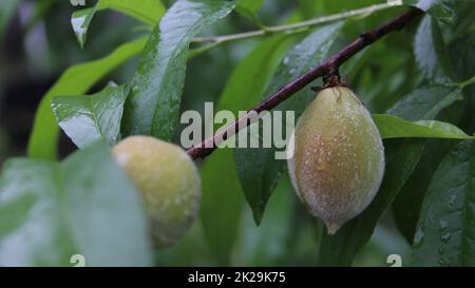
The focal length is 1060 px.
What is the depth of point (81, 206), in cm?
23.8
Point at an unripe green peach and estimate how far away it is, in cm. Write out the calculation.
Position in the image: (336, 157)
Opposite edges: (334, 233), (337, 87)
Size in the image = √((337 - 334)² + (233 - 87)²) = 146 px
Actual size ≈ 4.1 cm
Distance = focal length · actual size / size in the image = 1060 · 4.1 / 146 = 29.8 cm
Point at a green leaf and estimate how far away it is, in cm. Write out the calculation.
Position in the image: (223, 161)
Opposite edges: (212, 254), (265, 39)
Size in the image = √((265 - 212)² + (254 - 39)²) = 221 px
Actual size ≈ 8.9 cm
Distance = focal length · actual size / size in the image = 1060 · 8.9 / 221 = 42.7 cm
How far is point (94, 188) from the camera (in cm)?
23.9
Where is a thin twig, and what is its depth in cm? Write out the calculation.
Position in the image: (308, 77)
Opposite edges: (190, 155), (420, 10)
Size in the image = √((420 - 190)² + (155 - 10)²) = 272 px
Actual size ≈ 8.2 cm
Distance = focal length · actual size / size in the image = 1060 · 8.2 / 272 = 32.0 cm
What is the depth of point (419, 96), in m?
0.344
